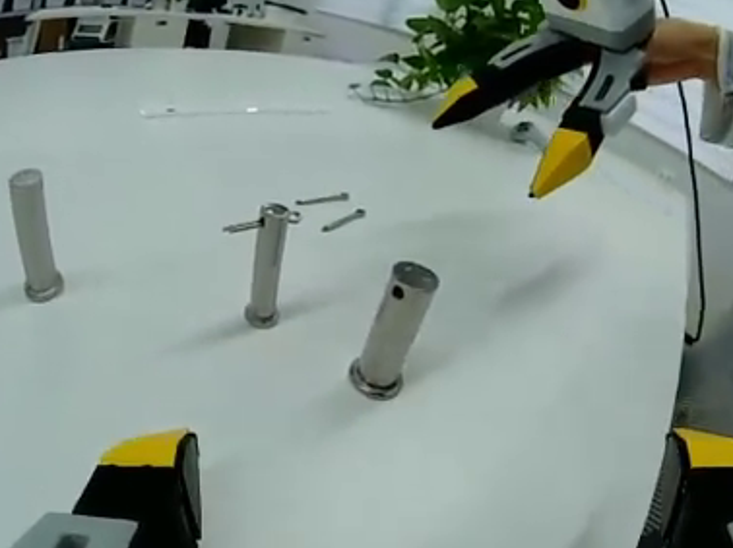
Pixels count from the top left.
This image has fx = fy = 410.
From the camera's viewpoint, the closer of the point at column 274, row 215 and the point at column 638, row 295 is the point at column 274, row 215.
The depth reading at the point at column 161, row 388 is 15.8 cm.
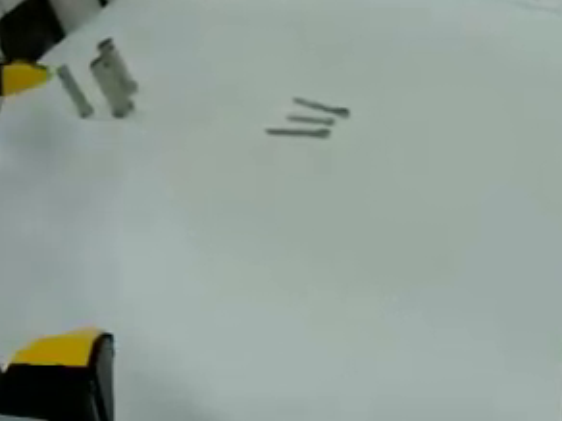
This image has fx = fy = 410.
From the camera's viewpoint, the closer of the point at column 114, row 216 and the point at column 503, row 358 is the point at column 503, row 358.
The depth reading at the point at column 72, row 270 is 28.3 cm.
